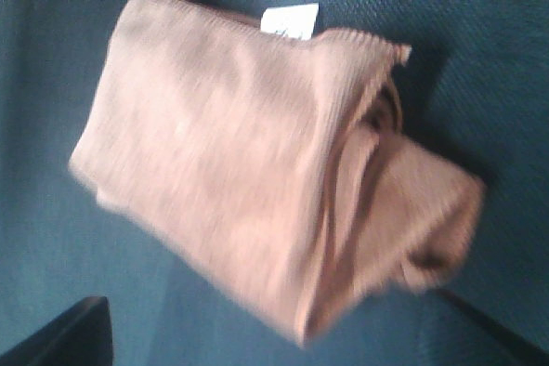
The white tag sits 138 millimetres from the gripper's fingertips.
